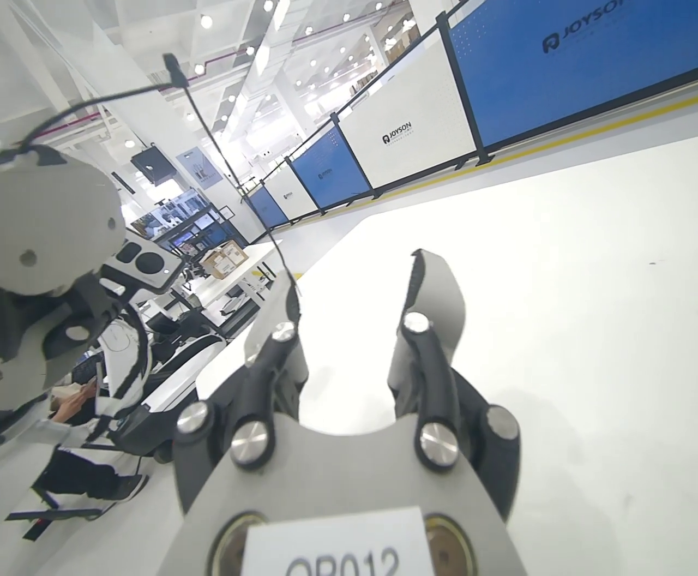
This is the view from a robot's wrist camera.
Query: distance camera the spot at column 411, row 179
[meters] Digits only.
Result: 2.742
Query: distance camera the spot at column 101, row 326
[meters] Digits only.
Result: 0.113
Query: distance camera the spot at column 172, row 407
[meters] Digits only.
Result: 1.286
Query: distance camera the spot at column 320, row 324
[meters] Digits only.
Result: 0.396
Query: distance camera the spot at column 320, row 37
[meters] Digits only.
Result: 5.015
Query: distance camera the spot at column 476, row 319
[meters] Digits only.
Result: 0.247
